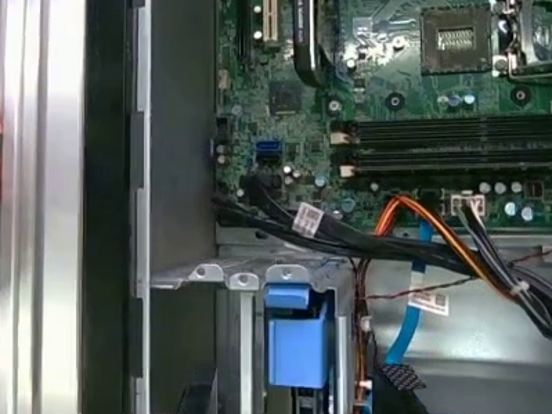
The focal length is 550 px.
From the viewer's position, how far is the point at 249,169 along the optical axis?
36.9 centimetres

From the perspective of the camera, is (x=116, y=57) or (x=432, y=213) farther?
(x=432, y=213)

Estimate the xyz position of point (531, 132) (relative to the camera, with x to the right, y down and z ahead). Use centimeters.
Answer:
(15.2, -4.5, 32.7)

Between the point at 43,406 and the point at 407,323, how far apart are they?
294 mm

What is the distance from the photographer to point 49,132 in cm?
42.8

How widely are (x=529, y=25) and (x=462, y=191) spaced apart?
0.110 meters

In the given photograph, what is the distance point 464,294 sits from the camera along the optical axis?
35.9 centimetres

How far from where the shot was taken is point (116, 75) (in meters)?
0.221

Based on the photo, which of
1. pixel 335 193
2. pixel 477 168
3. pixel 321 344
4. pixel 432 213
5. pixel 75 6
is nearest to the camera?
pixel 321 344

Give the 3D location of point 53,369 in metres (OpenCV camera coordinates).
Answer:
(-0.171, 0.124, 0.424)

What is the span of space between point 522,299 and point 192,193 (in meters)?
0.188

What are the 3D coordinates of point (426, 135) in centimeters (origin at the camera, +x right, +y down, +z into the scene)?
(9.3, -4.5, 34.0)

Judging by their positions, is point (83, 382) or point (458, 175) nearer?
point (83, 382)

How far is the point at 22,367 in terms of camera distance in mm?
428

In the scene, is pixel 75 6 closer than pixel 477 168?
No

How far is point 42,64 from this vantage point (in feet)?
1.416

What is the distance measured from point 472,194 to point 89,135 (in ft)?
0.716

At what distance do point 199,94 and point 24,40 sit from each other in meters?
0.193

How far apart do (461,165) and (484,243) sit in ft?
0.187

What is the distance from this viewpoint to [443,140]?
1.110ft

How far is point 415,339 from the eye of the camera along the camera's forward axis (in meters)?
0.366

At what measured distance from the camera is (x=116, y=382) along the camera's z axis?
220 millimetres

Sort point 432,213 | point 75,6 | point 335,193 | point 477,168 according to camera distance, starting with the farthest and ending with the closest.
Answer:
point 75,6, point 335,193, point 477,168, point 432,213
